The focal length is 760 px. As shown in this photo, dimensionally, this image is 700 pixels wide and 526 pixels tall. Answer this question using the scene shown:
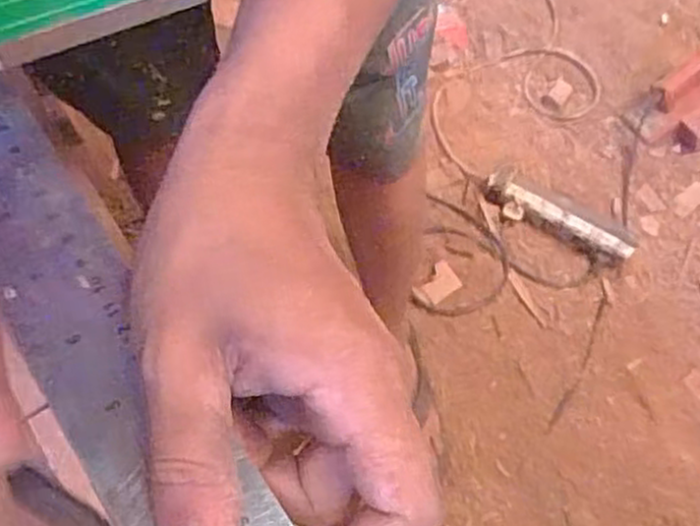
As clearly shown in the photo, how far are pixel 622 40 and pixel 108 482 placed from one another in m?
1.681

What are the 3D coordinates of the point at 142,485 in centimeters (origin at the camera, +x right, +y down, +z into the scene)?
(-5.7, 6.1, 20.7)

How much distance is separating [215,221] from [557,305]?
1.035 meters

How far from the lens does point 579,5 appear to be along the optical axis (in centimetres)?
172.3

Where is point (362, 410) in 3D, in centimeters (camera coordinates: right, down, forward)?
(0.3, 3.8, 19.2)

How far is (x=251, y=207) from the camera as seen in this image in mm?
214

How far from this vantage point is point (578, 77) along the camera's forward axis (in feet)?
5.022

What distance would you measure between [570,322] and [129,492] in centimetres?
104.5

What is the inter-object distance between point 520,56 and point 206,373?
1.471 metres

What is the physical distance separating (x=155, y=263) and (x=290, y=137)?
0.060 m

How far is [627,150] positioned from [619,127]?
56mm

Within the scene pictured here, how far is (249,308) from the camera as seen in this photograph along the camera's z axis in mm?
198

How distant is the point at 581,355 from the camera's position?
1.144 m

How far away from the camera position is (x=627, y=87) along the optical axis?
1.521 metres

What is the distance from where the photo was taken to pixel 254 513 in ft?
0.676

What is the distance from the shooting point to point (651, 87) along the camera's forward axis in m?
1.469

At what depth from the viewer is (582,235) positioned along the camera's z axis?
122.6 cm

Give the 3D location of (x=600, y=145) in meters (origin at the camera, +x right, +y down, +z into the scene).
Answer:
(0.462, -0.214, 1.419)
